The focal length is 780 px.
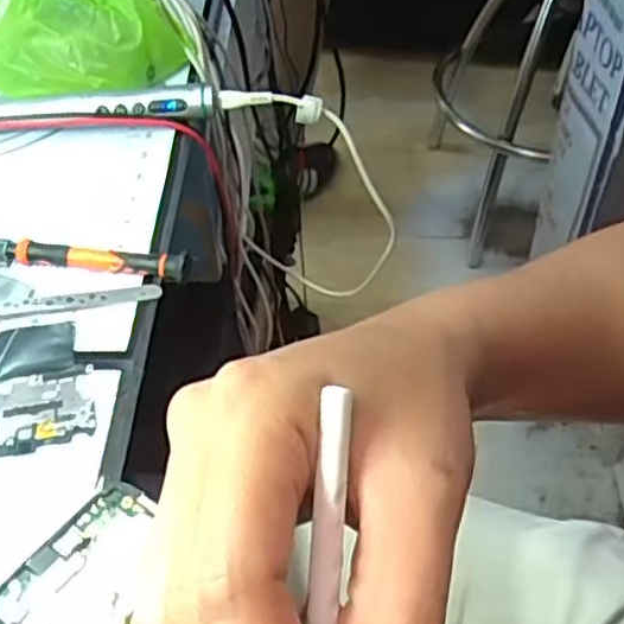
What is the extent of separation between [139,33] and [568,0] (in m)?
1.111

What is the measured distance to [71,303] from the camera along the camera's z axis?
401mm

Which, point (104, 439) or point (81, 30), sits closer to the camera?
point (104, 439)

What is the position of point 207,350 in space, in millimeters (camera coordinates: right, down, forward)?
(-115, 41, 843)

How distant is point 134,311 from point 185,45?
230 millimetres

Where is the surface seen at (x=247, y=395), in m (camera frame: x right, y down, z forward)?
(-0.016, 0.020, 0.194)

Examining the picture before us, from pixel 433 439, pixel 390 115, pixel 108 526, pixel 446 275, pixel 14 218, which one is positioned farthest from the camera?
pixel 390 115

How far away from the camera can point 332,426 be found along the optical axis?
0.199m

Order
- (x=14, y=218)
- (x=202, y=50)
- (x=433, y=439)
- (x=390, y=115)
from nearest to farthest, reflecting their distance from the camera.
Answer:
(x=433, y=439)
(x=14, y=218)
(x=202, y=50)
(x=390, y=115)

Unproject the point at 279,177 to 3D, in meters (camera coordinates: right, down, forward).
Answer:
(-0.044, -0.180, 1.026)

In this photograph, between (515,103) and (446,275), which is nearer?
(446,275)

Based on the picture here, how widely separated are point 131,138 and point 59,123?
46 mm

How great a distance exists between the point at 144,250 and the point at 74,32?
0.579 feet

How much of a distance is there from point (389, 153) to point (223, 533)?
1.539 metres

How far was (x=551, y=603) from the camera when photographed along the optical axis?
0.494 metres

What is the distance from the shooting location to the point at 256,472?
185 millimetres

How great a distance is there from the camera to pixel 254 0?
79.8cm

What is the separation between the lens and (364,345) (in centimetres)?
22.3

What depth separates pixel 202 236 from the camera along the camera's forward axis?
660mm

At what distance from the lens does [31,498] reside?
1.116 ft

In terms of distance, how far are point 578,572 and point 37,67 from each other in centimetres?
47.6

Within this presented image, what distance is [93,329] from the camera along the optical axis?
1.286 ft
